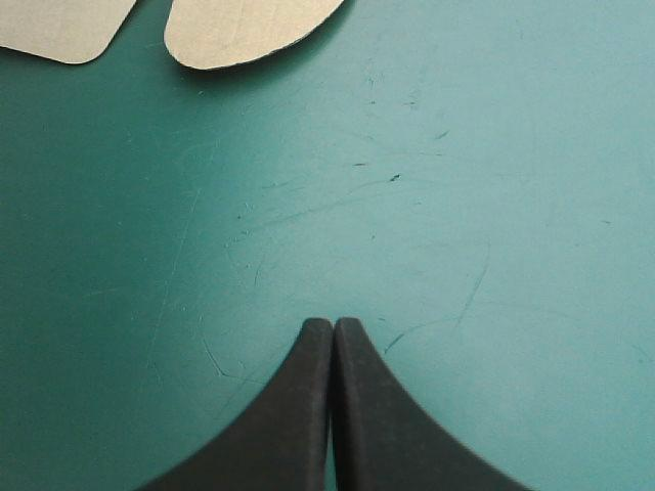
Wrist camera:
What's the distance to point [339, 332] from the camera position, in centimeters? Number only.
10.9

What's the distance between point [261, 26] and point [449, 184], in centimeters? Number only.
12.5

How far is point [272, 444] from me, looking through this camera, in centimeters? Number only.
7.0

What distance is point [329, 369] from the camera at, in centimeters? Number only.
9.7

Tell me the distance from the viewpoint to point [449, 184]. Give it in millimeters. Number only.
245

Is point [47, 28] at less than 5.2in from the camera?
No.

